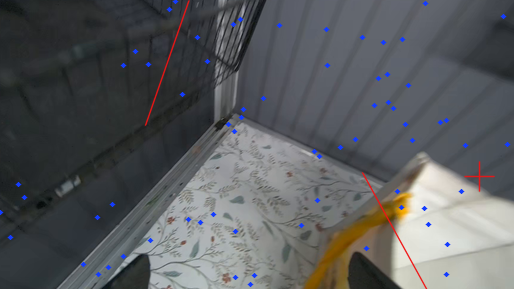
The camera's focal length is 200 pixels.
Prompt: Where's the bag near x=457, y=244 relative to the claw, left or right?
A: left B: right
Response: B

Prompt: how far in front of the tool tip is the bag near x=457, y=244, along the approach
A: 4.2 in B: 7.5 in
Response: A

